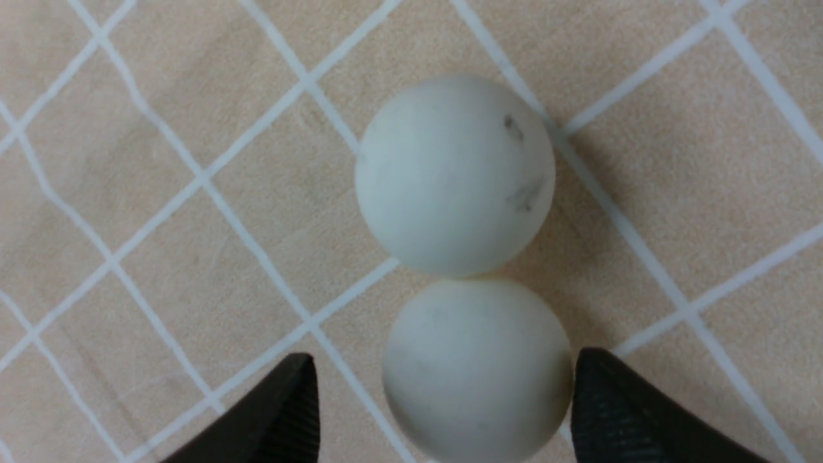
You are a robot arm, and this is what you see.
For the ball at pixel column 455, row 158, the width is 0.03 meters.
